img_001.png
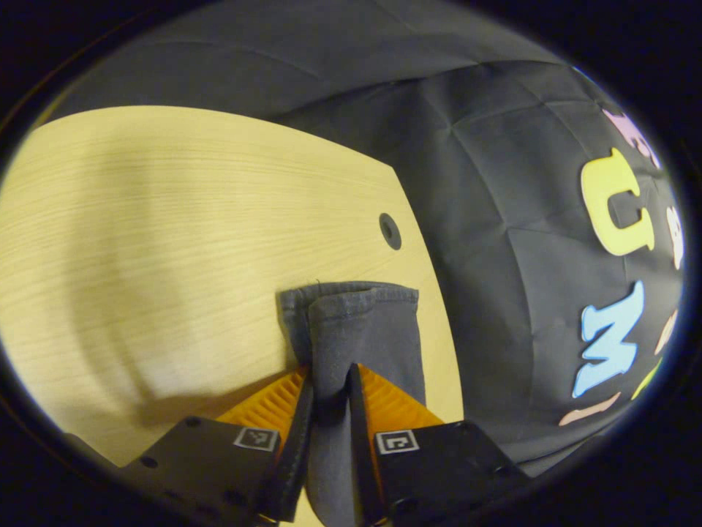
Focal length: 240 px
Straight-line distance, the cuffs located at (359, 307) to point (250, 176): 14.2 cm.
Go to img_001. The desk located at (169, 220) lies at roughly 10.3 cm from the camera.
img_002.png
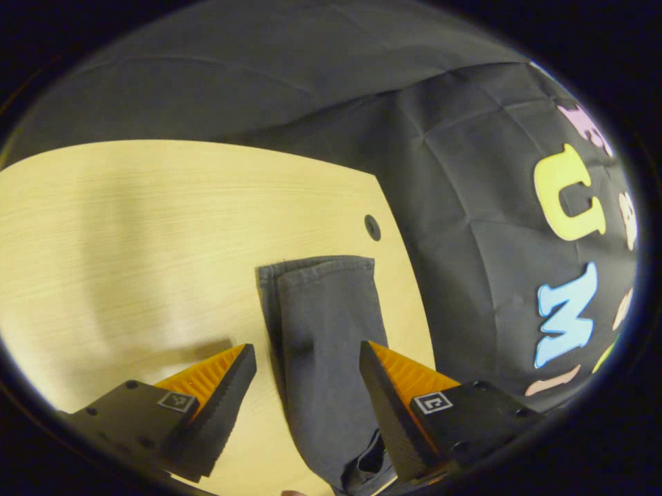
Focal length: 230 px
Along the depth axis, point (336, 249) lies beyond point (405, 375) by 23.0 cm.
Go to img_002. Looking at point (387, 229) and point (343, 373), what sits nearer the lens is point (343, 373).
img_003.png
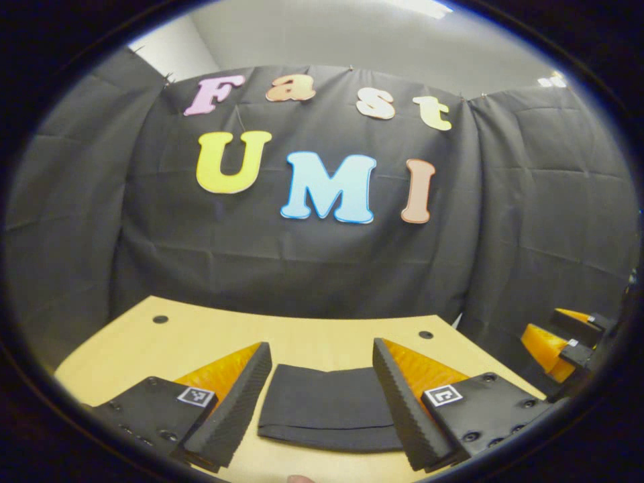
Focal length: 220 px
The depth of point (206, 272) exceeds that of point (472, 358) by 39.7 cm.
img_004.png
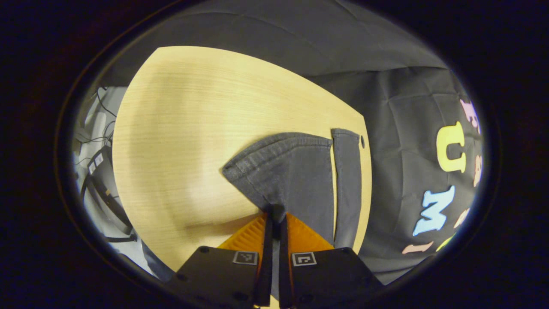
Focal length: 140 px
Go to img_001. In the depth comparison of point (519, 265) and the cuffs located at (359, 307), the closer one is the cuffs located at (359, 307).
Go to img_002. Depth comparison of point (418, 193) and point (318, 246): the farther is point (418, 193).
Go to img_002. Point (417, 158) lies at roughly 66.8 cm from the camera.
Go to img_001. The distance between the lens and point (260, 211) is 16.1 cm.
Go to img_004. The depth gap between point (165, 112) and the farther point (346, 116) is 31.7 cm.
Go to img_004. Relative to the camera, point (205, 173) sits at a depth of 13.0 cm.
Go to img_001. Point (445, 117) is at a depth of 54.2 cm.
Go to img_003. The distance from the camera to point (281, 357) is 48.2 cm.
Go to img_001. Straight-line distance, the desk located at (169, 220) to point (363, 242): 20.0 cm.
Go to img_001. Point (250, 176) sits 16.1 cm from the camera.
